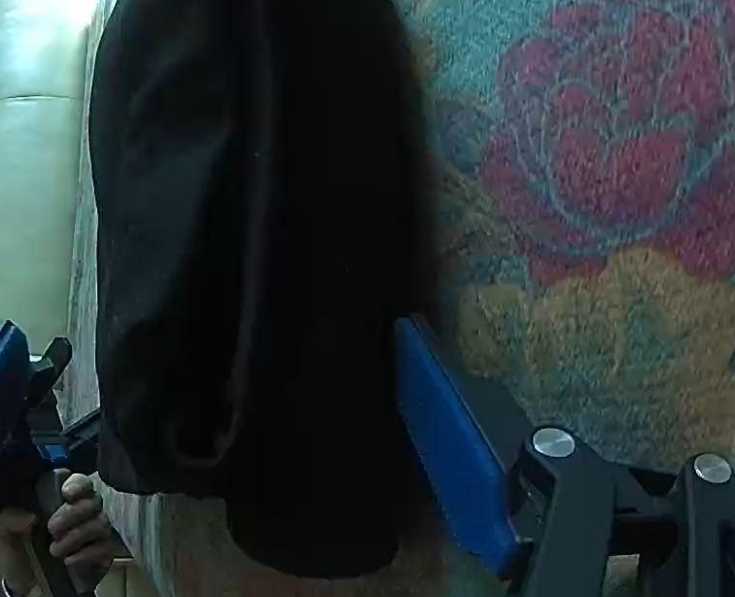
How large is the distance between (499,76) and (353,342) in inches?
2.52

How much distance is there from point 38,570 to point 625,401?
392 millimetres

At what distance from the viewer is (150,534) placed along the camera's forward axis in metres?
0.406

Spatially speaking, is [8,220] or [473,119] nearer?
[473,119]

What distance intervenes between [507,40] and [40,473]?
15.85 inches

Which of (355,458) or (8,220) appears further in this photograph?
(8,220)

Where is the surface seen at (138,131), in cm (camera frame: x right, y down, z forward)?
(-5.5, -4.0, 13.3)

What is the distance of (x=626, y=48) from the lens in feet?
0.293

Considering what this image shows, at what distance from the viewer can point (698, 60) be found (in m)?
0.078

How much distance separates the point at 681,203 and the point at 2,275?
1.309m

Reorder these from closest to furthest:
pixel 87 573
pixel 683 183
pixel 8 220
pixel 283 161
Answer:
pixel 683 183
pixel 283 161
pixel 87 573
pixel 8 220

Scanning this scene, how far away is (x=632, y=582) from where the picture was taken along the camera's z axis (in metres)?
0.091

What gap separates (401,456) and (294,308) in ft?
0.148

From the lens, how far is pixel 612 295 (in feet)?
0.325

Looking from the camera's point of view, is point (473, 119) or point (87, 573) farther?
point (87, 573)

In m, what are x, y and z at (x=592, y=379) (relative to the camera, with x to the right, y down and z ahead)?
(0.041, 0.016, 0.103)

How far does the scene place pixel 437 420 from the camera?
0.106 metres

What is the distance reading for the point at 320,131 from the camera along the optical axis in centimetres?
13.0

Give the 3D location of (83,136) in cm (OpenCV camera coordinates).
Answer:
(-60.0, -33.6, 113.9)

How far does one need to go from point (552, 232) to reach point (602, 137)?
0.021 m

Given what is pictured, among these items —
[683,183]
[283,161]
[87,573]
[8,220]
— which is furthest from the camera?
[8,220]

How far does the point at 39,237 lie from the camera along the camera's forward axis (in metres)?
1.147

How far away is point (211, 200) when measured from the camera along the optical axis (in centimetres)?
12.3
